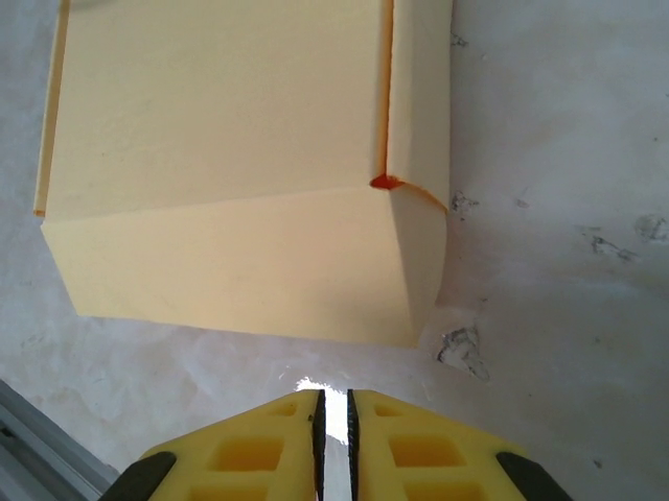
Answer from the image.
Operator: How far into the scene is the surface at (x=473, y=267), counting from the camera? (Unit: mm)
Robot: 118 mm.
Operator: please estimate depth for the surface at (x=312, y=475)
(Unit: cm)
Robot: 6.4 cm.
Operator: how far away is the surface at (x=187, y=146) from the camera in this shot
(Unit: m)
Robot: 0.121 m.
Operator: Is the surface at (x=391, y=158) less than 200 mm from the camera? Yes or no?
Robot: Yes.
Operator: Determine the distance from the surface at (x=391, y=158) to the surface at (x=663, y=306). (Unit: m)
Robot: 0.073 m.
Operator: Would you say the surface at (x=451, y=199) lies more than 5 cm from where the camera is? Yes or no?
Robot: Yes.
